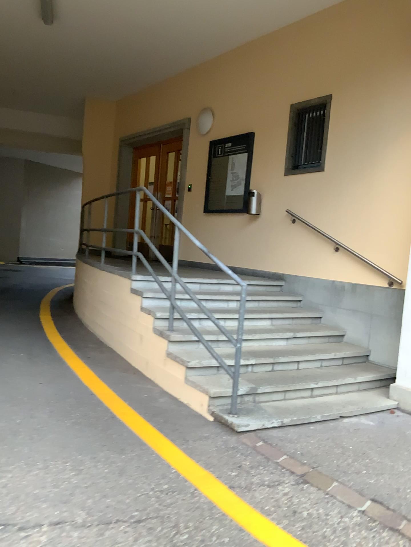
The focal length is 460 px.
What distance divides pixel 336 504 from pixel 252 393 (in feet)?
4.23

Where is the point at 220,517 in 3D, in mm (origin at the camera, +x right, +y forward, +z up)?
(79, 2293, -1259)

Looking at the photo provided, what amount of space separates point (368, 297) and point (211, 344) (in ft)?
6.08

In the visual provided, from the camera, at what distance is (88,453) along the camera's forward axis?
2734 millimetres

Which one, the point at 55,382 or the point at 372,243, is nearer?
the point at 55,382

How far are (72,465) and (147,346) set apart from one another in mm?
1689

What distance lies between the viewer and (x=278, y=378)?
13.1 ft

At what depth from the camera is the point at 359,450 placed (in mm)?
3113

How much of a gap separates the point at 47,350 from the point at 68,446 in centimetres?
209

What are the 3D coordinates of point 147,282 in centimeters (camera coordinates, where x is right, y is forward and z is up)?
(-61, 487, -16)

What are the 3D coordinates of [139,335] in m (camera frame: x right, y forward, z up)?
(-0.62, 4.33, -0.65)

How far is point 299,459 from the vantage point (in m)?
2.92

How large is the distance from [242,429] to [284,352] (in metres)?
1.36

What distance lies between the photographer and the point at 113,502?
230cm

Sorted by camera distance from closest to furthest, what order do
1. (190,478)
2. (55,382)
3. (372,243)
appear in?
(190,478), (55,382), (372,243)

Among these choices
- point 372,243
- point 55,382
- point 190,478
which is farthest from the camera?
point 372,243

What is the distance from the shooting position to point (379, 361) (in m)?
4.66

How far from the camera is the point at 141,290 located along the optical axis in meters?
4.83

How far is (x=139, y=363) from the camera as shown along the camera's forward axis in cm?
430

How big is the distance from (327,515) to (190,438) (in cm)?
103

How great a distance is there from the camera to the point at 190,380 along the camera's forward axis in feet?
12.1
